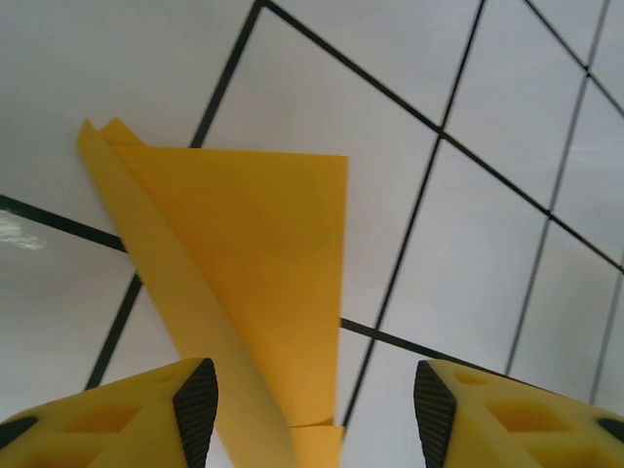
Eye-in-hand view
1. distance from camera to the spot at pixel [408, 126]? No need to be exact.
7 inches
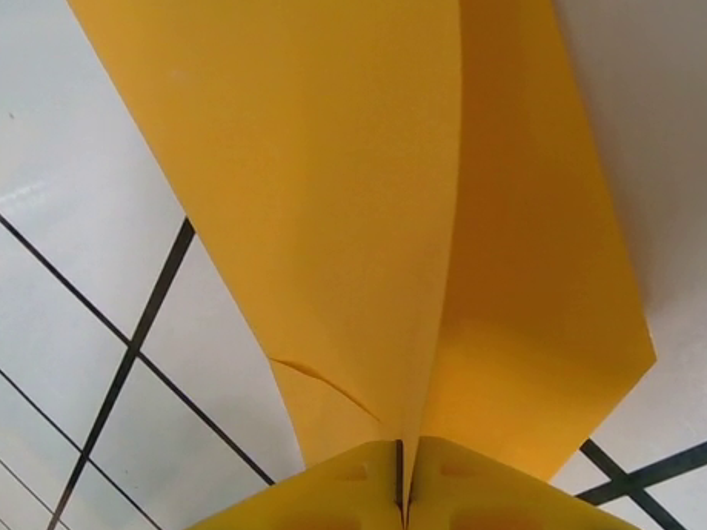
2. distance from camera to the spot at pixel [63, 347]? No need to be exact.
8 inches
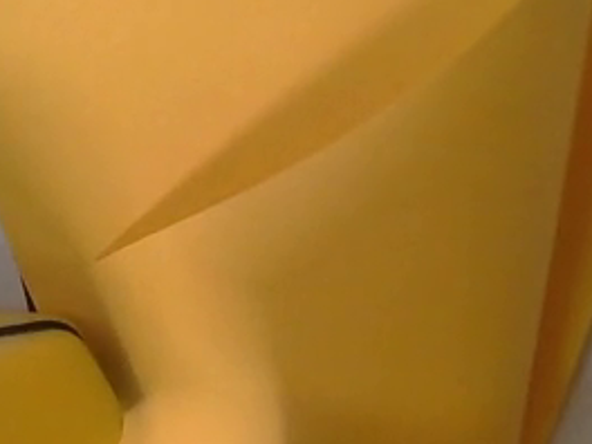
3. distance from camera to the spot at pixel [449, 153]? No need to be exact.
3 inches
